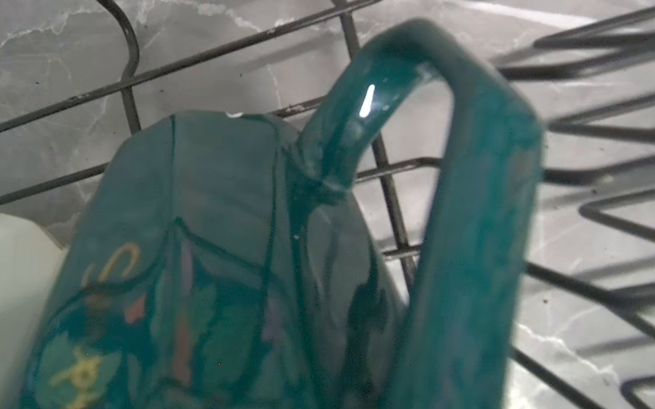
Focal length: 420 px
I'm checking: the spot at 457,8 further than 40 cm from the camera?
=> no
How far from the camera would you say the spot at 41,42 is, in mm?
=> about 150 mm
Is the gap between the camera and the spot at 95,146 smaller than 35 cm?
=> yes
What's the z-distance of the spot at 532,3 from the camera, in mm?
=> about 163 mm
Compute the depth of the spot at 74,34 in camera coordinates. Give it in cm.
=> about 15.1 cm
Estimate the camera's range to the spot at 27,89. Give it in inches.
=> about 6.0 in
